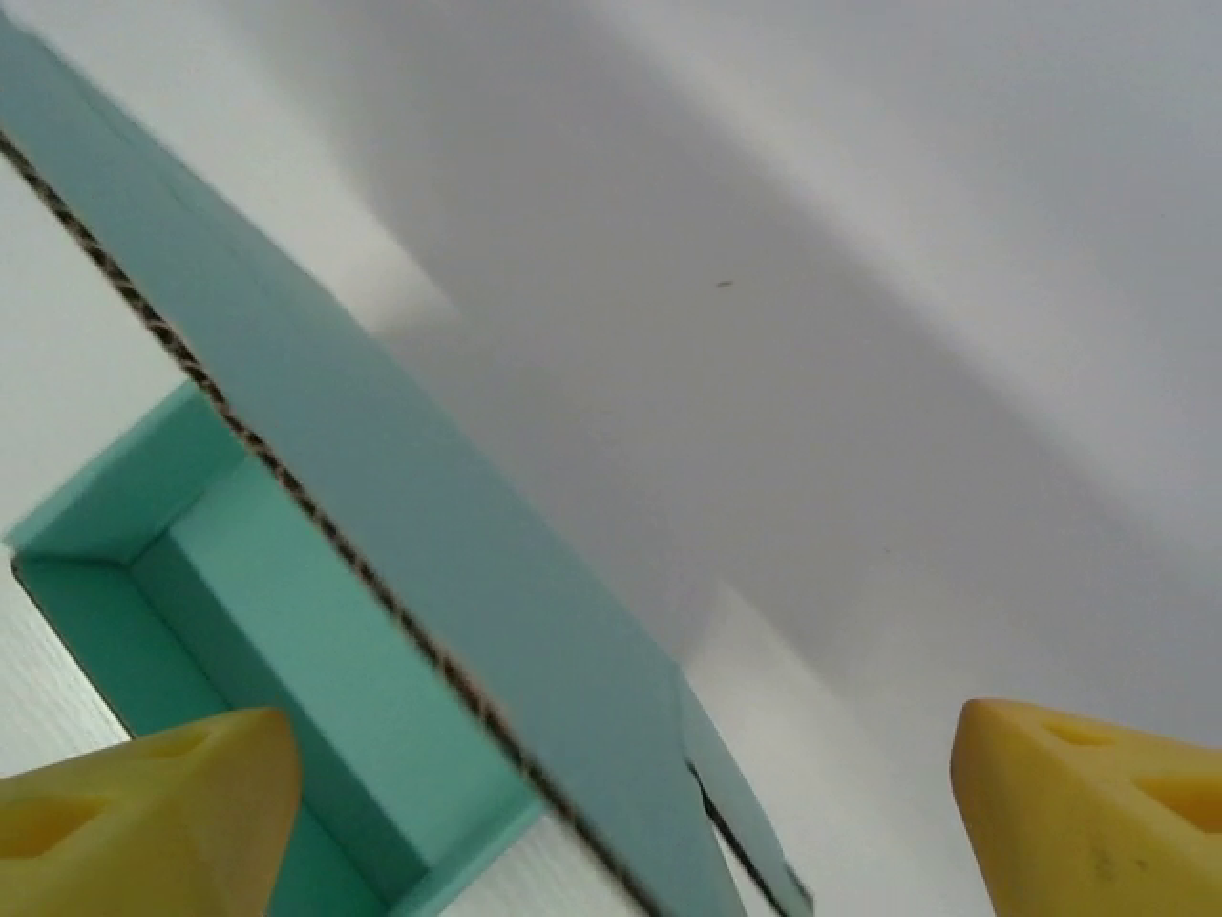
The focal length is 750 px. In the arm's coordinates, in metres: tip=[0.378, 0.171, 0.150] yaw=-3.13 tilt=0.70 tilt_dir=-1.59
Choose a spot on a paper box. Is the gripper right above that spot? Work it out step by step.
Paper box: at (294, 543)
Spot straight below the gripper: (611, 685)
Offset right in the image ≈ -0.096 m
Offset up in the image ≈ 0.042 m
Image right, in the arm's axes = (cos(yaw), sin(yaw)) = (cos(-3.13), sin(-3.13)) = (-1.000, -0.012)
Image up, in the arm's axes = (-sin(yaw), cos(yaw)) = (0.012, -1.000)
Move = offset right * image right + offset up * image up = -0.096 * (-1.000, -0.012) + 0.042 * (0.012, -1.000) = (0.097, -0.041) m
Target = tip + move = (0.378, 0.171) + (0.097, -0.041) = (0.475, 0.130) m
Length of the move = sqrt(0.097^2 + (-0.041)^2) = 0.105 m
Lined up (within 0.02 m)? 0.105 >= 0.02, so no
